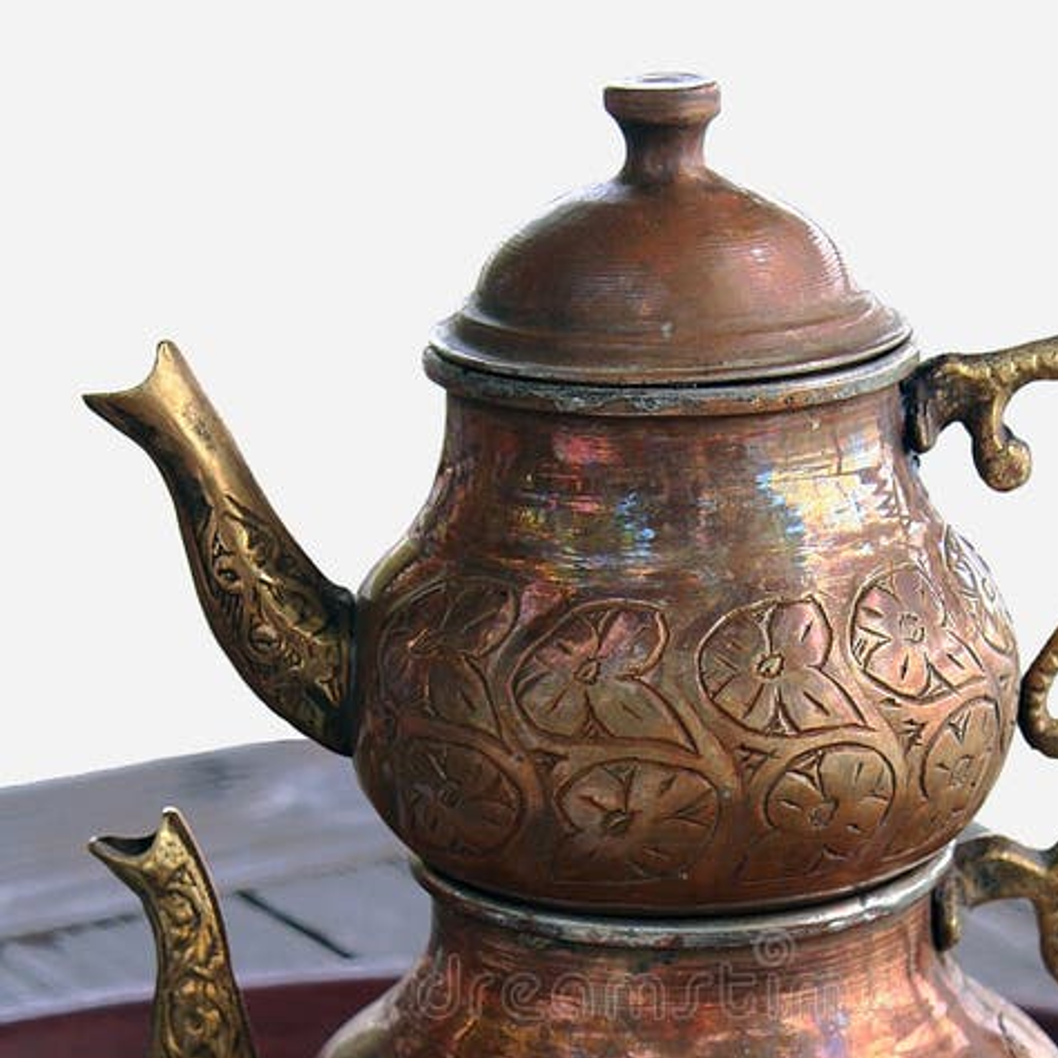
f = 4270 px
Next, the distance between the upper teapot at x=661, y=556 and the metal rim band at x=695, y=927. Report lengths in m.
0.061m.
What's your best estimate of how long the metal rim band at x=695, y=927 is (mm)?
80mm.
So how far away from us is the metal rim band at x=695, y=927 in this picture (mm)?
698mm.
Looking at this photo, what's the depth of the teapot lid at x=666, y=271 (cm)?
68.6cm.
